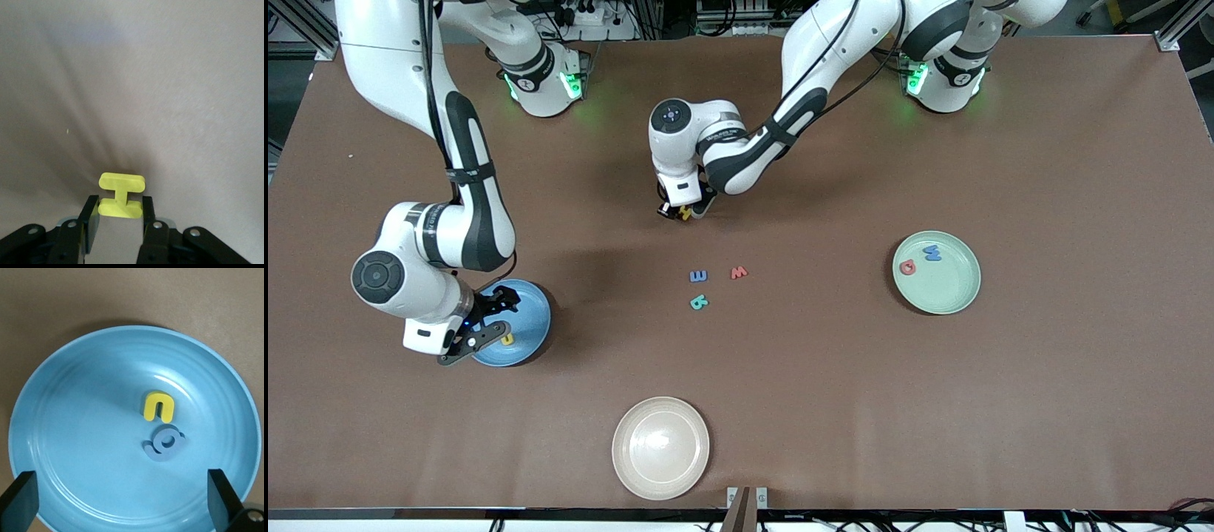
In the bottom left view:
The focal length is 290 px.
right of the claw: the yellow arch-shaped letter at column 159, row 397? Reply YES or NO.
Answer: YES
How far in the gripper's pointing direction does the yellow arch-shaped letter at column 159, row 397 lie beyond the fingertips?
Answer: 6.9 cm
